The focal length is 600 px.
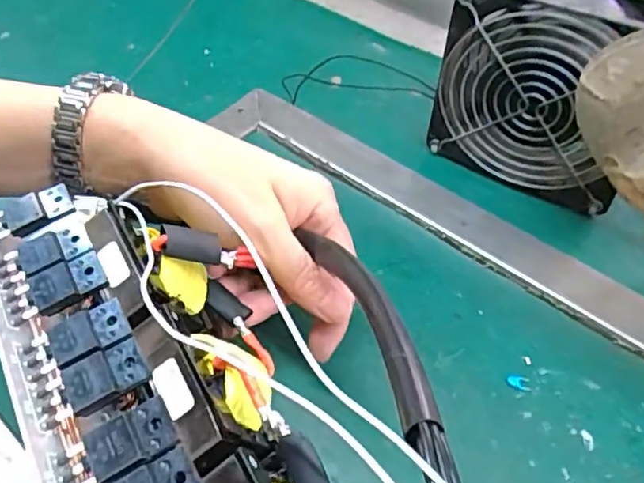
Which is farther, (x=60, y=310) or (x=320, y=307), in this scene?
(x=320, y=307)

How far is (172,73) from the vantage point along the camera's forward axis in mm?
486

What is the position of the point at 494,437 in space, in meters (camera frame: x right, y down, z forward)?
(0.081, 0.093, 0.297)

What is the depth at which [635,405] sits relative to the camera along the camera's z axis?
310mm

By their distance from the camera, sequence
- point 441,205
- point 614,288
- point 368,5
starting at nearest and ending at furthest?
point 614,288 < point 441,205 < point 368,5

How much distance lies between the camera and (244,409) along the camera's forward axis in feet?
0.697

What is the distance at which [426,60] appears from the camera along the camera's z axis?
1.584ft

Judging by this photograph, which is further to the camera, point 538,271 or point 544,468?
point 538,271

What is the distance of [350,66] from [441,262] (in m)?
0.189

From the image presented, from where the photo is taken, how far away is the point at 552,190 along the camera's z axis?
0.381m

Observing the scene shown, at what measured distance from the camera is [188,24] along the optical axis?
1.652 feet

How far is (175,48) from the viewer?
49.0cm

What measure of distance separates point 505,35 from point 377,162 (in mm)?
114

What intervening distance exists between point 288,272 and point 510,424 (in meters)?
0.135

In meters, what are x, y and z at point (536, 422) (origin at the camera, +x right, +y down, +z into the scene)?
(0.103, 0.087, 0.303)

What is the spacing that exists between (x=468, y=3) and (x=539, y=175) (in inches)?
4.54

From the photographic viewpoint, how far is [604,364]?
1.056 feet

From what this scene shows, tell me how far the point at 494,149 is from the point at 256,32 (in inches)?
9.51

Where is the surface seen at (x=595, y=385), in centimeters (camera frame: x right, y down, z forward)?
(13.7, 7.2, 31.6)

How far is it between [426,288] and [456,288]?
17 mm

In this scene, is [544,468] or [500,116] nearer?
[544,468]

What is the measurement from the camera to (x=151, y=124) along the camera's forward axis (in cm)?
26.2

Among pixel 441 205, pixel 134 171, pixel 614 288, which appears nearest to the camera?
pixel 134 171
